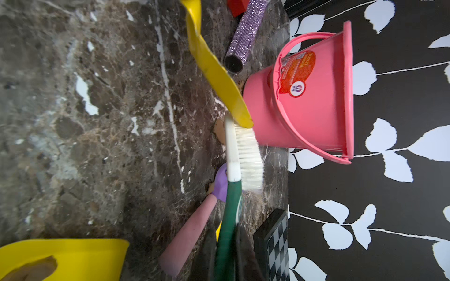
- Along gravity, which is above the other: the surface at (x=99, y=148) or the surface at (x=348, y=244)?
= surface at (x=348, y=244)
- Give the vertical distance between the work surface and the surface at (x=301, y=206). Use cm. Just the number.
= 3.5
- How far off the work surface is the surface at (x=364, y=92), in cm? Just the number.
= 21.3
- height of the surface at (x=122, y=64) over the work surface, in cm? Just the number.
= 0.0
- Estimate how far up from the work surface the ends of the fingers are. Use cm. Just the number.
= 11.6
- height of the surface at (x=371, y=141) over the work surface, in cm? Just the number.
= 22.6
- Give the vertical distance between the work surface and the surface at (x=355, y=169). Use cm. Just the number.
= 18.8
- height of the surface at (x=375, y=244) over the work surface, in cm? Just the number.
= 22.7
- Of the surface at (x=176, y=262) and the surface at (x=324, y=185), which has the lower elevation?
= surface at (x=176, y=262)
